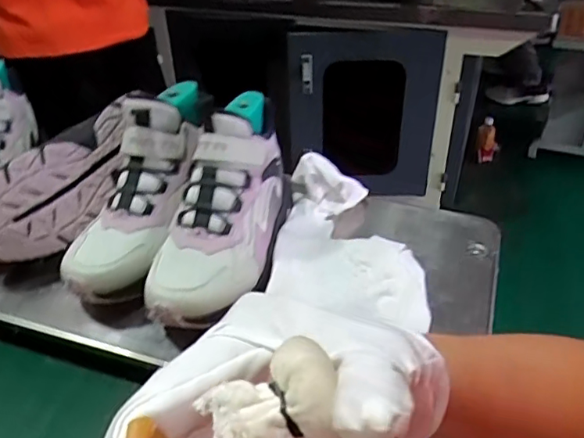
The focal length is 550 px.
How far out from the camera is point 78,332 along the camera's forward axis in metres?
0.481

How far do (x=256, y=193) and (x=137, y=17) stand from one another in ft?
2.675

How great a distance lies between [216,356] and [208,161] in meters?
0.329

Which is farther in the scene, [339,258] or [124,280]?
[339,258]

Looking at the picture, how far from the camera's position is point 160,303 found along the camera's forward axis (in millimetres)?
438

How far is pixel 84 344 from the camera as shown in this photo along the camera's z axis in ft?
1.567

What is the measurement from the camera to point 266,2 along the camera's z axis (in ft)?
5.725

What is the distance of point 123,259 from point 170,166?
102mm

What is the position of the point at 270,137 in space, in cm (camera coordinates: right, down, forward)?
(-2.1, -8.0, 54.0)

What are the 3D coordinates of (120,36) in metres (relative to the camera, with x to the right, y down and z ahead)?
(-0.349, -0.370, 1.120)

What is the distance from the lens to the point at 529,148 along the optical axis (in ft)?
7.390

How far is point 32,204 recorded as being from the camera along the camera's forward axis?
1.709 ft

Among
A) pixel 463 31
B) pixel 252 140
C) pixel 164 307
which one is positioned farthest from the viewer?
pixel 463 31

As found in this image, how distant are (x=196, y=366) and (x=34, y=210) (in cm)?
42.4

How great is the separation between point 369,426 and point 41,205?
48.7 centimetres

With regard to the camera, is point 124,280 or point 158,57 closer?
point 124,280

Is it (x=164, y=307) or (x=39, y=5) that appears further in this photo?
(x=39, y=5)

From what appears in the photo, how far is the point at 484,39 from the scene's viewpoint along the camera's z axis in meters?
1.510

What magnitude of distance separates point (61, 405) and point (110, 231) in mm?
152

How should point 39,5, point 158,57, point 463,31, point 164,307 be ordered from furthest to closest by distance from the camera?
1. point 158,57
2. point 463,31
3. point 39,5
4. point 164,307

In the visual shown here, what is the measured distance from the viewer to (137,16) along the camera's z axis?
115.6cm

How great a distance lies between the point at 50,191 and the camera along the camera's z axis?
1.752ft

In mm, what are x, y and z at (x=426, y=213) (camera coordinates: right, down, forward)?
(149, -6, 613)
